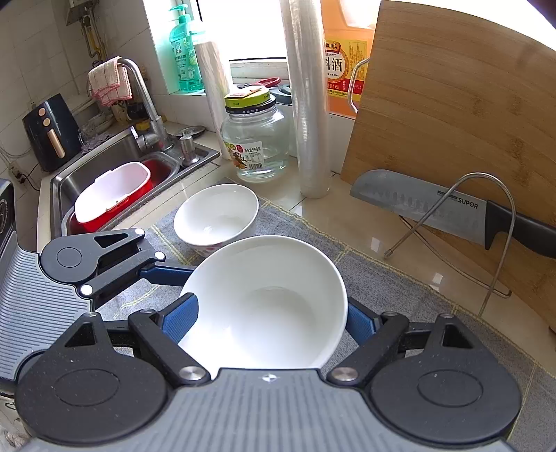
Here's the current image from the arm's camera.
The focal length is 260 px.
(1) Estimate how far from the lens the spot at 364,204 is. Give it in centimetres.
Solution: About 36.5 centimetres.
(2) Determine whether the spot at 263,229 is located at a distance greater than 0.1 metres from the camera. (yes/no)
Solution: yes
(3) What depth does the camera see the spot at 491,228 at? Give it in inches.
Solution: Maybe 7.0 inches.
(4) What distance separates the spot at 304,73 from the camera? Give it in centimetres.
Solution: 26.1 centimetres from the camera.
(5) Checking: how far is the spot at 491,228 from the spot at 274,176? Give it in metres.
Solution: Just about 0.343 metres.
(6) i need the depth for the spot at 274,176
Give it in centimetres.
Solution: Approximately 43.7 centimetres.
